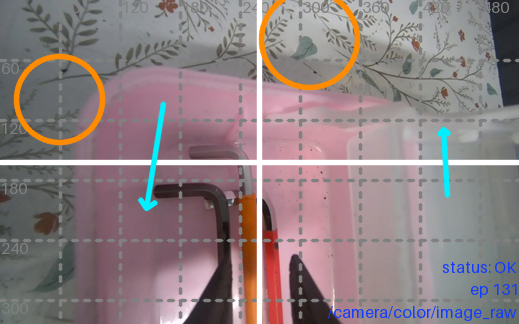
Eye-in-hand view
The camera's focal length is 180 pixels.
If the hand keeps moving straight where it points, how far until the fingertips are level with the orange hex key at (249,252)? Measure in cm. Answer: 1.9
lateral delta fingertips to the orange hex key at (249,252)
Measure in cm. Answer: 0.5 to the left
